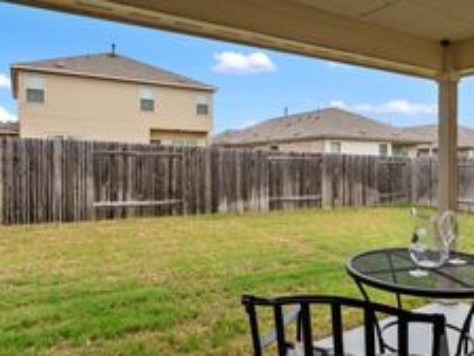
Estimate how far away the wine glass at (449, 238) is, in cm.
252.1
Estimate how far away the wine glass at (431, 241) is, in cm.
243.4
